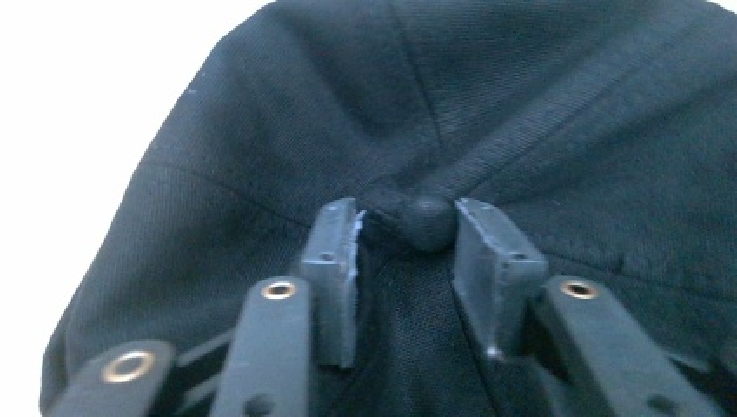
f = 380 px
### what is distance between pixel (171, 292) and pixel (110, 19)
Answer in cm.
Around 16.5 centimetres, point to point.

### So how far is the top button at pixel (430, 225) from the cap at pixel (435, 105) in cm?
Roughly 3.7 centimetres in a straight line.

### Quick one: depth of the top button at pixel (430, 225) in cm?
Depth: 10.0 centimetres.

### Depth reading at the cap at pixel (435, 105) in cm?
The camera is 11.2 centimetres from the cap at pixel (435, 105).

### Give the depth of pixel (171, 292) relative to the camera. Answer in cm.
The camera is 9.4 centimetres from pixel (171, 292).

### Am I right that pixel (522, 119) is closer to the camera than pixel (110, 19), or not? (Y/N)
Y

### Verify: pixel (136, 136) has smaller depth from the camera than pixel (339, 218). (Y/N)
N

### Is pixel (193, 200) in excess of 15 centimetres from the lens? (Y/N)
N

